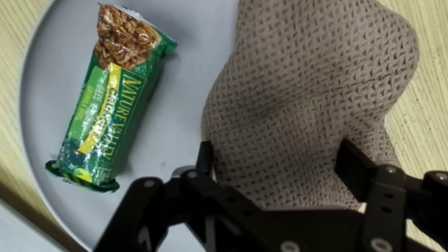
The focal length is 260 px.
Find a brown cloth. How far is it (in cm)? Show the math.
Pixel: (315, 77)
Edge pixels: (215, 81), (384, 117)
Span in pixels = sqrt((384 - 215)^2 + (117 - 81)^2) = 173 px
Physical span: about 10.4 cm
Depth = focal length * physical span / span in pixels = 260 * 10.4 / 173 = 15.6 cm
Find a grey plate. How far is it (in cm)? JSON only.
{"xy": [196, 21], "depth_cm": 18.4}
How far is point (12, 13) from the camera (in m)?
0.187
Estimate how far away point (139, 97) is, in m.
0.175
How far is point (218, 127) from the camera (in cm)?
15.4
